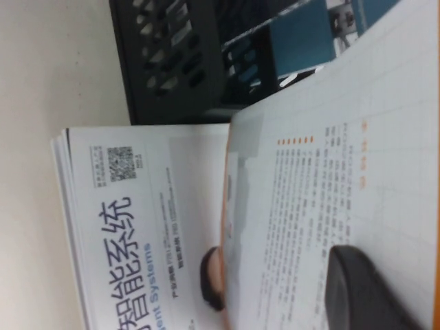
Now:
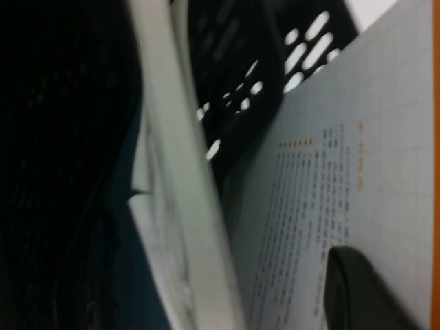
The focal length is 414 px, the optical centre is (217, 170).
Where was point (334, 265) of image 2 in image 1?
on the gripper
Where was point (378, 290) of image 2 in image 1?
on the gripper
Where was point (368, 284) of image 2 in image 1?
on the gripper
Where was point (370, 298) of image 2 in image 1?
on the gripper
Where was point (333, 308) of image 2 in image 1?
on the gripper
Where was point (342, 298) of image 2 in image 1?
on the gripper
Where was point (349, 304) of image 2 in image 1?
on the gripper
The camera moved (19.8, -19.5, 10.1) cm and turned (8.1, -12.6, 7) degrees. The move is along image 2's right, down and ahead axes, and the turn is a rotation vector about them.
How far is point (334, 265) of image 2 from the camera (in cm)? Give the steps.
In image 1: it moves with the camera, so can't triangulate
Estimated depth: about 10.4 cm
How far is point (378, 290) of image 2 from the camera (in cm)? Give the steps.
In image 1: it moves with the camera, so can't triangulate
Estimated depth: about 8.6 cm
